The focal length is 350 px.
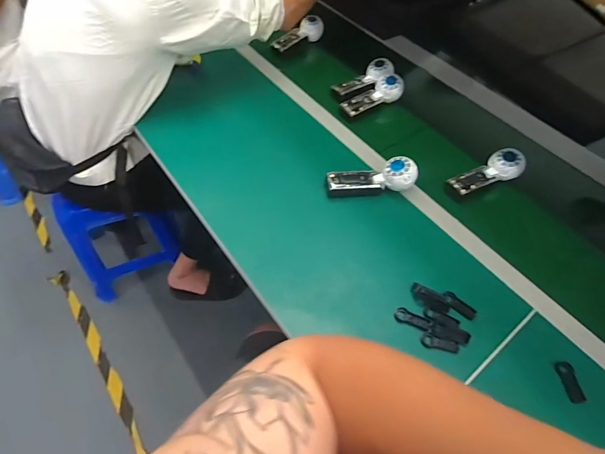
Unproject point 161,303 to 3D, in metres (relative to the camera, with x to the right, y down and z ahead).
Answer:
(-0.528, 0.283, 1.283)

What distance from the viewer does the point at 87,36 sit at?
0.611 meters

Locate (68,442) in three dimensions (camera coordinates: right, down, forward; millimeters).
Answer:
(-732, 672, 1070)

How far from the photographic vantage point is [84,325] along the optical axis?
1226 mm

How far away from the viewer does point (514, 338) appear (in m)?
0.544

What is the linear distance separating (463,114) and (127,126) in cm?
85.9

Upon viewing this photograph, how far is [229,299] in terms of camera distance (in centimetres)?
126.1

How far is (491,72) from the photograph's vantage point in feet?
3.686

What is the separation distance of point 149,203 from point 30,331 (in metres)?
0.599

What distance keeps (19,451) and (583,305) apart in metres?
1.538

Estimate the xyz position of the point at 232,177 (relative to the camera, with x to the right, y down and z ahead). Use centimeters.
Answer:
(-13.9, -9.7, 67.6)

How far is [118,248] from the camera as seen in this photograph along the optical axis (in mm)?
1468

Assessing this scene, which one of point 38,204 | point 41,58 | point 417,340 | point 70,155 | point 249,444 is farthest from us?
point 38,204

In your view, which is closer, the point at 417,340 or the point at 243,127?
the point at 417,340

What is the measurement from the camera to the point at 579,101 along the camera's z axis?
37.01 inches

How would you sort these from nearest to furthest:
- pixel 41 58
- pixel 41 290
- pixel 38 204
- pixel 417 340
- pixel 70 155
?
1. pixel 417 340
2. pixel 41 58
3. pixel 70 155
4. pixel 41 290
5. pixel 38 204

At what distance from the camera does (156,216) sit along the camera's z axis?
3.827 ft

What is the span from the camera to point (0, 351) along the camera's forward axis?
1089 millimetres

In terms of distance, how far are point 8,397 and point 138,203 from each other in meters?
0.690

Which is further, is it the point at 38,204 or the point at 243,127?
the point at 38,204

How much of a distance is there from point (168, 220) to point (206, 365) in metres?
0.508

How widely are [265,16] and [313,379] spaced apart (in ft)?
2.397

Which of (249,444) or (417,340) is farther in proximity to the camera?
(417,340)
